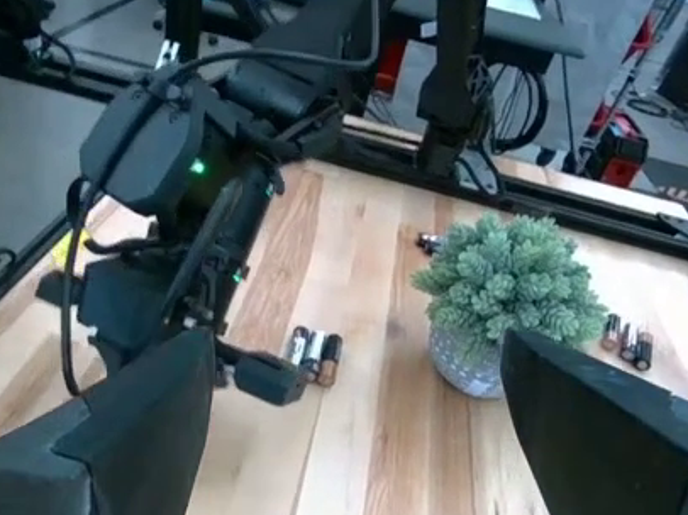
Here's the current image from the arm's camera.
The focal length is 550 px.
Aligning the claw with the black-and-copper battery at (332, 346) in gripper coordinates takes 1 in right and 7 in down.
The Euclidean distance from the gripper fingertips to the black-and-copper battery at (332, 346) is 14 in.
